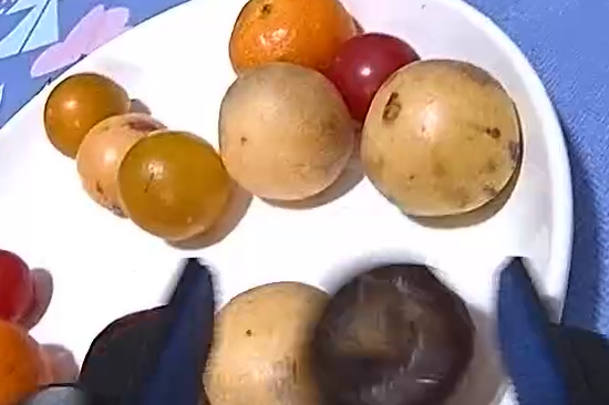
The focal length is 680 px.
Plotting raw top-origin pixel (x, y) centers on a standard y-up chart, which point sits nearer the chart's bottom, the tan round fruit at pixel (443, 128) or the wrinkled dark fruit at pixel (394, 339)?
Answer:
the tan round fruit
Which vertical edge of the frame is not the closest one to the tan round fruit at pixel (443, 128), right or left?
Answer:
left
When a scanner sweeps this picture from top to bottom, does it reach the wrinkled dark fruit at pixel (394, 339) earlier than the tan round fruit at pixel (443, 128)?
Answer:
no
